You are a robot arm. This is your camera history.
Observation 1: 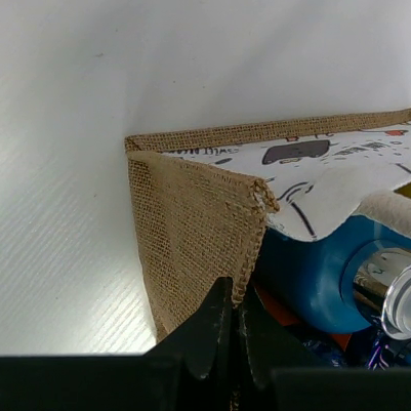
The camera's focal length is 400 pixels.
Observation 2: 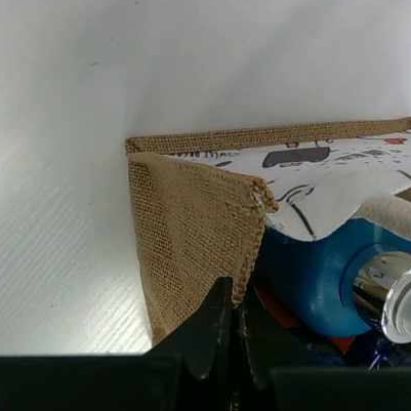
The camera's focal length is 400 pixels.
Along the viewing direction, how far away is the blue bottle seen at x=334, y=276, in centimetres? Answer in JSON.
{"value_cm": 13.5}
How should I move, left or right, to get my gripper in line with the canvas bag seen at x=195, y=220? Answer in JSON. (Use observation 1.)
{"value": "left"}
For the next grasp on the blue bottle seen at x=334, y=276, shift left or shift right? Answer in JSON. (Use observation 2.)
{"value": "right"}
